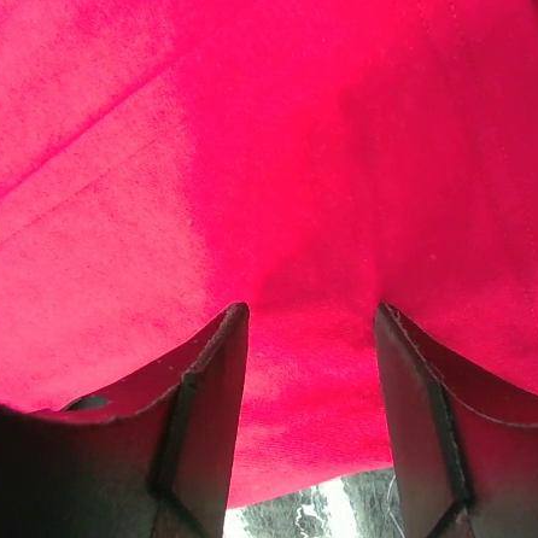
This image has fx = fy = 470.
Am I, at my fingertips, closer than 2.6 cm to the red cloth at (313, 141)?
No.
